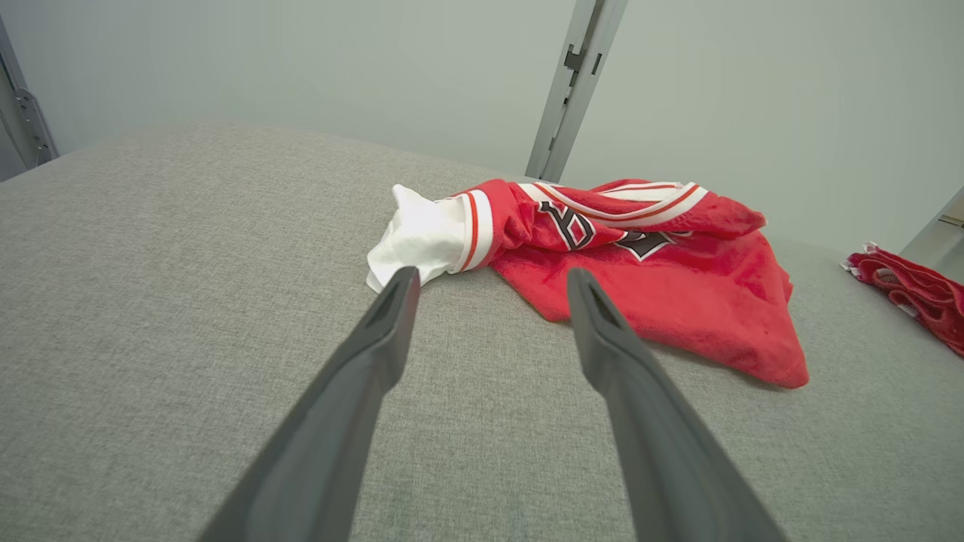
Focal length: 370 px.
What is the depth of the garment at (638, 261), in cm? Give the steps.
Real span ≈ 30.4 cm
Opposite edges: (396, 204), (789, 297)
Apparent span = √((789 - 396)² + (297 - 204)²) = 404 px
Distance = focal length × real span / apparent span = 370 × 30.4 / 404 = 27.8 cm
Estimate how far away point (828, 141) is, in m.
0.731
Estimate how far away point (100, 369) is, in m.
0.163
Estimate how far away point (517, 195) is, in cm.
28.0
